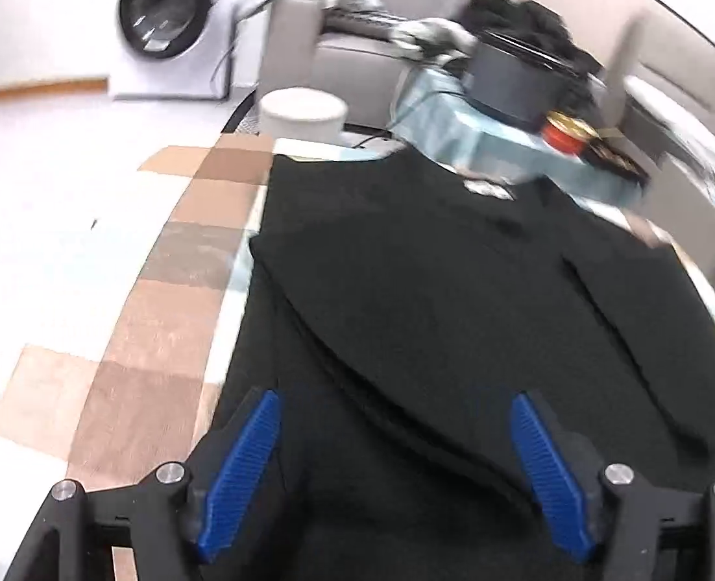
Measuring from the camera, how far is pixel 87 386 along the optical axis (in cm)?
19.5

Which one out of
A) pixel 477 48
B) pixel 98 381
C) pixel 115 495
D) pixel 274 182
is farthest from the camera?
pixel 477 48

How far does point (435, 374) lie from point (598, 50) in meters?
2.952

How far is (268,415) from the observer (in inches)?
4.13

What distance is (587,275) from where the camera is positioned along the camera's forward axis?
1.027ft

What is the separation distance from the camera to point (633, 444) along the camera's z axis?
0.202 m

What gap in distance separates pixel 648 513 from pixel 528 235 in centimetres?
32.7

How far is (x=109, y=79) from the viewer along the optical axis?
5.012ft

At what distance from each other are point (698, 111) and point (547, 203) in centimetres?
314.5

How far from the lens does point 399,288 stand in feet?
0.879

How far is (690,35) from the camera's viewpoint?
1690 mm

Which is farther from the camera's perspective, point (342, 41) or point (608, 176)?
point (342, 41)

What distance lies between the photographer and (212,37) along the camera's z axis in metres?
1.450

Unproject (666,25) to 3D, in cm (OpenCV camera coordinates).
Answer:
(209.9, -188.1, 170.5)

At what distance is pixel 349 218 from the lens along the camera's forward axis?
316 millimetres

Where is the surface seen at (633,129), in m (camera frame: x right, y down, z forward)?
(1.774, -1.066, 2.019)

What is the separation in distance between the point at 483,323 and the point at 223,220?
22.0 cm

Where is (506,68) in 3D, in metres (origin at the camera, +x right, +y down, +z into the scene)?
(0.362, -0.562, 0.852)

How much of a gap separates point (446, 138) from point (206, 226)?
84.9 centimetres

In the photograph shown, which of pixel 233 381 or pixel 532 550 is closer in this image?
pixel 532 550

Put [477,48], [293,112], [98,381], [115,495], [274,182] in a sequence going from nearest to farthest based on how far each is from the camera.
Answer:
[115,495] < [98,381] < [274,182] < [477,48] < [293,112]

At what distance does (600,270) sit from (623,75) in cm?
276.8

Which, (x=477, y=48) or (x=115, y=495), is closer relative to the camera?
(x=115, y=495)
